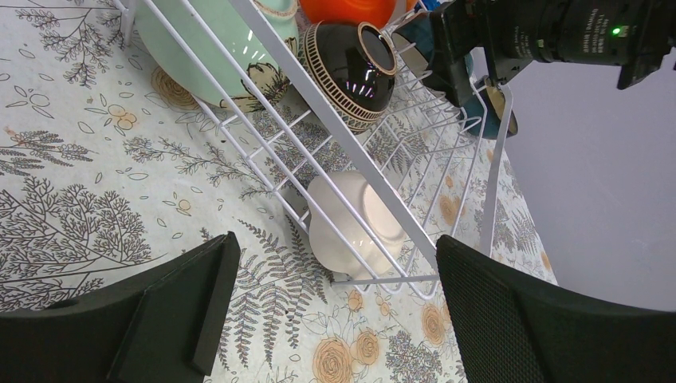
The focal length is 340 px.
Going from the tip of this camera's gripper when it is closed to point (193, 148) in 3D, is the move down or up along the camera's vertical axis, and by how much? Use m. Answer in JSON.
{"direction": "up", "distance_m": 0.052}

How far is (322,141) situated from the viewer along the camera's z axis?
343 mm

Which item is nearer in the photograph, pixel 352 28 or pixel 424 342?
pixel 352 28

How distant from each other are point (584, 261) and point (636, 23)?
0.64 meters

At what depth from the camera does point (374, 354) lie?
292 millimetres

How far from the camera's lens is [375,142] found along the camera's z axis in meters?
0.41

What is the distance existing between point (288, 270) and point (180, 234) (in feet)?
0.27

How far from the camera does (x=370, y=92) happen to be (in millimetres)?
302

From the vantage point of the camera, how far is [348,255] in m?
0.25

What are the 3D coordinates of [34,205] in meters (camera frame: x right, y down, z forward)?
(-0.154, 0.005, 0.171)

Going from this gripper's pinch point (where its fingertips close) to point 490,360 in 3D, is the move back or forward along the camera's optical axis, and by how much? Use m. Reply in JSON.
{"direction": "back", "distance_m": 0.055}

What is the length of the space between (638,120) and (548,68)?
210 mm

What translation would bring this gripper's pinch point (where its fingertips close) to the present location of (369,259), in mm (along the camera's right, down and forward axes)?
(24, 29, 107)

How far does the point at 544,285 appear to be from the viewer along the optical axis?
0.09 m

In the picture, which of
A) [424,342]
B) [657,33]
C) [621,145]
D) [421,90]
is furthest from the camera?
[621,145]

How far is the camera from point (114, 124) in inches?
8.33

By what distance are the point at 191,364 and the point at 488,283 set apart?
0.09 meters

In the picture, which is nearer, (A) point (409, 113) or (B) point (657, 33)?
(B) point (657, 33)

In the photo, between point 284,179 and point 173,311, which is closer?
point 173,311

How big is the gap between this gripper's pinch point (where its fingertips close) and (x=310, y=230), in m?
0.12

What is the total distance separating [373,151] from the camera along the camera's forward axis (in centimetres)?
40.4

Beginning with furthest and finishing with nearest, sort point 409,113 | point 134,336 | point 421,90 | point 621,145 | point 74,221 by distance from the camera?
point 621,145 → point 421,90 → point 409,113 → point 74,221 → point 134,336

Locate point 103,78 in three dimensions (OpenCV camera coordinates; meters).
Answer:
(-0.151, -0.075, 0.217)

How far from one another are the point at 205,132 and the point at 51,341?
0.22 m

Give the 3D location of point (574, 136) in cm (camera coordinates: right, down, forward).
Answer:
(51.0, -12.7, 73.7)

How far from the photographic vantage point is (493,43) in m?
0.31

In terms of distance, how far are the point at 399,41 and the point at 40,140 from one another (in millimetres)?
350
